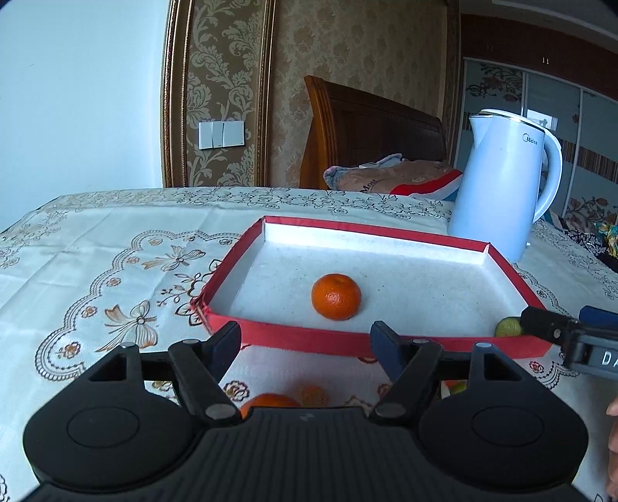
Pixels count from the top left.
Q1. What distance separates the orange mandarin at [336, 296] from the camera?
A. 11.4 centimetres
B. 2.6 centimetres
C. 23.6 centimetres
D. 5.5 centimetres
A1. C

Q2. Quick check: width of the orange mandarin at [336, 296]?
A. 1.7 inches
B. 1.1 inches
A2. A

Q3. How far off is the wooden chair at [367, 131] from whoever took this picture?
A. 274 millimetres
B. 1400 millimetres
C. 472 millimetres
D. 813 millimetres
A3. B

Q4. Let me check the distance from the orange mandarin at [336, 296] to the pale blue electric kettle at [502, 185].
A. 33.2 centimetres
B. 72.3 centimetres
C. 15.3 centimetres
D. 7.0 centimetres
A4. A

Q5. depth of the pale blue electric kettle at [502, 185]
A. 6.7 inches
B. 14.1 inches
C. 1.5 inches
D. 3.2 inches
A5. B

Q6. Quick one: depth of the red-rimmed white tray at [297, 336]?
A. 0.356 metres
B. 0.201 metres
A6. B

